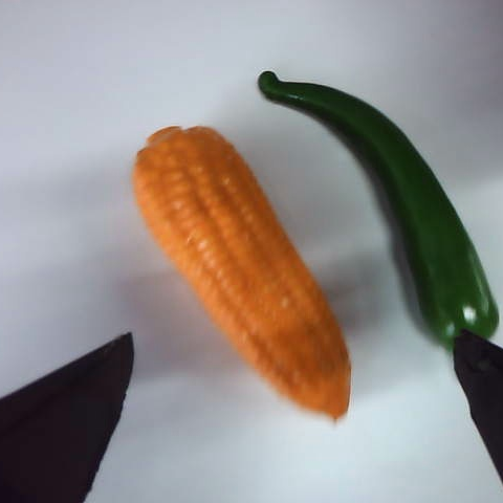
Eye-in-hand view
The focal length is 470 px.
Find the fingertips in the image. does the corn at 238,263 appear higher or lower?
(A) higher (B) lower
A
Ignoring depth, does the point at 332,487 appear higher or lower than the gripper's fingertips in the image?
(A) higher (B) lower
B
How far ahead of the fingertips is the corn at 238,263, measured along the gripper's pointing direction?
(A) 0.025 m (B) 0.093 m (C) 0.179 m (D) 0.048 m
D
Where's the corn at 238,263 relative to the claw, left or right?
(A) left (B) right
A
